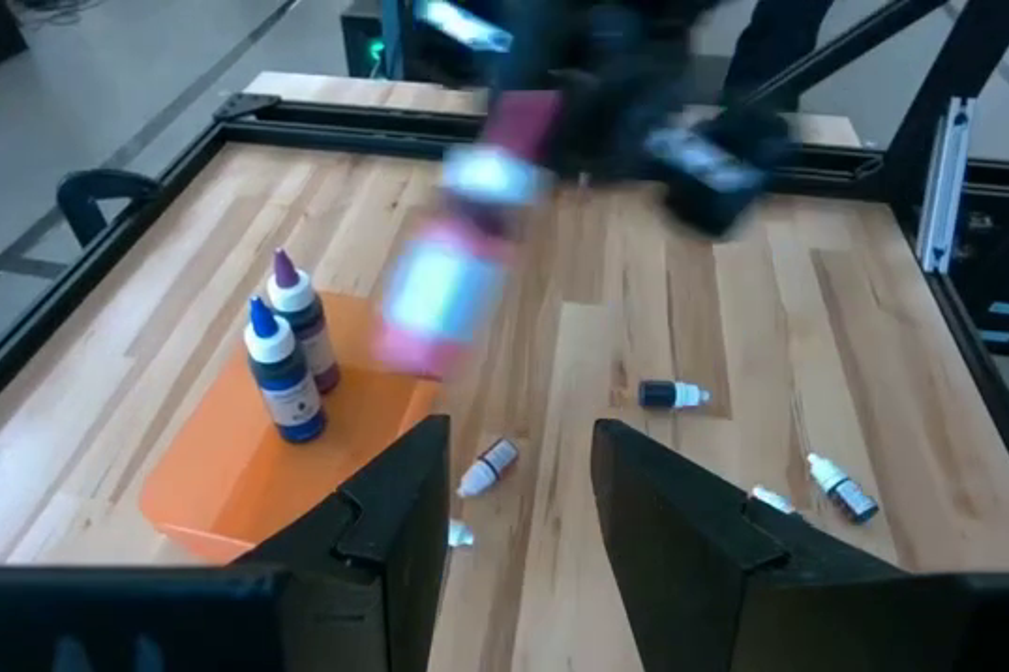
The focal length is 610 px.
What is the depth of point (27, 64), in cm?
299.9
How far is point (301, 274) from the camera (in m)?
0.402
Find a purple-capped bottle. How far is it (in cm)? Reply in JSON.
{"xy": [291, 291], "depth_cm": 39.1}
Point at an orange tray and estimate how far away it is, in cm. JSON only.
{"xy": [237, 481], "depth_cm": 40.4}
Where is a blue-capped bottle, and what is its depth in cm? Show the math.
Position in the image: (287, 385)
Endpoints: (255, 379), (303, 359)
Size in the image = √((303 - 255)² + (379 - 359)²) = 52 px
Physical size ≈ 3.1 cm
Distance = focal length × physical size / size in the image = 610 × 3.1 / 52 = 36.4 cm
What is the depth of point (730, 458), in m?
0.418
